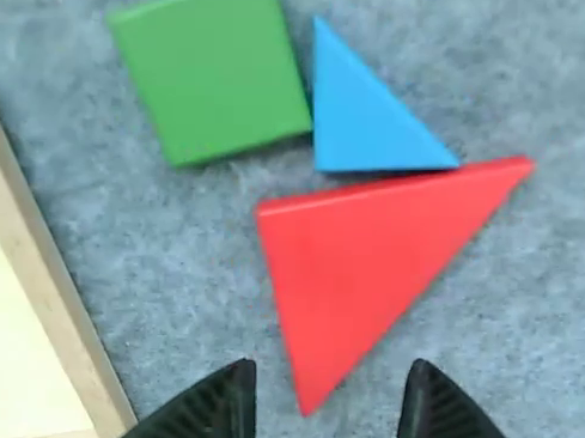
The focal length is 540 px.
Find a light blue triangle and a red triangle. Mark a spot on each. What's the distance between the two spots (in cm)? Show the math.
Light blue triangle: at (363, 113), depth ≈ 12.0 cm
Red triangle: at (372, 256), depth ≈ 13.7 cm
Gap across the image ≈ 3.2 cm
Depth gap = 13.7 - 12.0 = 1.7 cm
Straight-line distance = √(gap across the image² + depth gap²) = √(3.2² + 1.7²) = 3.6 cm
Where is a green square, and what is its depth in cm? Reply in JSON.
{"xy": [213, 71], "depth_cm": 11.6}
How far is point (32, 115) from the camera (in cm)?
13.1
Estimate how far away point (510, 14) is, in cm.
12.0
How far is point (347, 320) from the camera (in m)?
0.147
